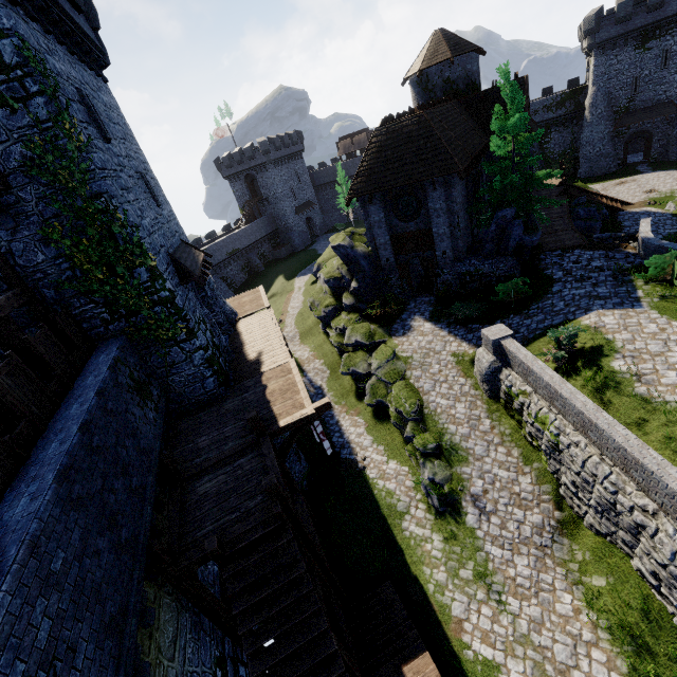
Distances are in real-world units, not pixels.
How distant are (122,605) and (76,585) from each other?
117 cm

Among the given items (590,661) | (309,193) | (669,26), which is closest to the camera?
(590,661)

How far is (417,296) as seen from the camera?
23.7 metres

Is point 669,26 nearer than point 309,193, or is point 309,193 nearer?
point 669,26

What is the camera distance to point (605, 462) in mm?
10039

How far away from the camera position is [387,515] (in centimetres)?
1405

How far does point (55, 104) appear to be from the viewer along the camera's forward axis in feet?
30.9

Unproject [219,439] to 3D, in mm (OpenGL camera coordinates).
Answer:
(-4191, -3558, -11922)

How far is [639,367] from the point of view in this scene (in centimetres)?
1120

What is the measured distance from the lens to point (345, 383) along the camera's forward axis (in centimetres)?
2239

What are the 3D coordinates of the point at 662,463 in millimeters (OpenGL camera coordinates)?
(8141, -3148, -8500)

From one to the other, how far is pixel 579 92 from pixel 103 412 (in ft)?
197

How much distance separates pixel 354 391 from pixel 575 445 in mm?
12330

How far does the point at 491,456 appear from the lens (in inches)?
547

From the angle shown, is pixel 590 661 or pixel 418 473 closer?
pixel 590 661

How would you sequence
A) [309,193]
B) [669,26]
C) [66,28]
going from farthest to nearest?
[309,193], [669,26], [66,28]

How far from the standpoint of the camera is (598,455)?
1027 cm

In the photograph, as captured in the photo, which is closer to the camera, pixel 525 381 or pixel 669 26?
pixel 525 381

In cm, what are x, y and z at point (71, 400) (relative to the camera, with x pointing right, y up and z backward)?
(-683, -158, -866)

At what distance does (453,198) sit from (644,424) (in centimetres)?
1424

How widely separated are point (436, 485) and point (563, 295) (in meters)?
10.9

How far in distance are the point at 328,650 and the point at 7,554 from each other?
6127 millimetres

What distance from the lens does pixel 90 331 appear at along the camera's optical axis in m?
12.0
